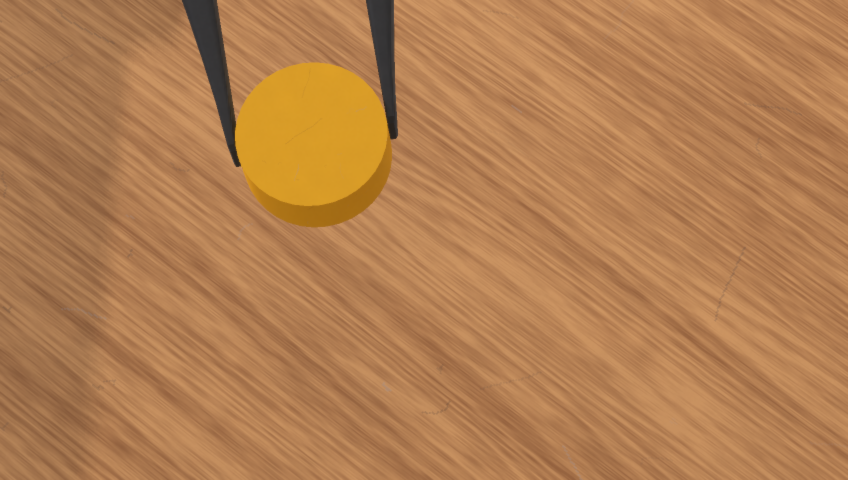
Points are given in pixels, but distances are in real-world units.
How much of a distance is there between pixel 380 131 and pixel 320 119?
1.9 centimetres

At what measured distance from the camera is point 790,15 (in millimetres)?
1062

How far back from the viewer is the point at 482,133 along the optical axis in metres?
1.04

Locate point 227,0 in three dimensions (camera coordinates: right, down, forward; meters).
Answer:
(-0.080, -0.097, 1.067)

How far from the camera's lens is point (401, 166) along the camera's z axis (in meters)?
1.04

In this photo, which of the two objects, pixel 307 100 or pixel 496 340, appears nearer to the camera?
pixel 307 100

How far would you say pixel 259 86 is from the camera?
0.80m

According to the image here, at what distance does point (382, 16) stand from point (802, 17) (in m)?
0.31

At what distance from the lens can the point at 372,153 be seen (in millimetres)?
786

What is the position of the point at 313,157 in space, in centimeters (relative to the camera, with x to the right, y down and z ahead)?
(-3.3, -2.5, 78.7)

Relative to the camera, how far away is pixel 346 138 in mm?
788

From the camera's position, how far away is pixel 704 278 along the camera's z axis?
1017 mm

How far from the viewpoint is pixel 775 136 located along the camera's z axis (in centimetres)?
104.1

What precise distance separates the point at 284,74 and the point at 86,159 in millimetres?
261

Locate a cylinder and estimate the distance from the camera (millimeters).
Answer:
(314,144), 788 millimeters

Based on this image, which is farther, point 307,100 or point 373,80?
point 373,80

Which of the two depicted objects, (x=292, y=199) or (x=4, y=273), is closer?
(x=292, y=199)

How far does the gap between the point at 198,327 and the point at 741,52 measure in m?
0.24
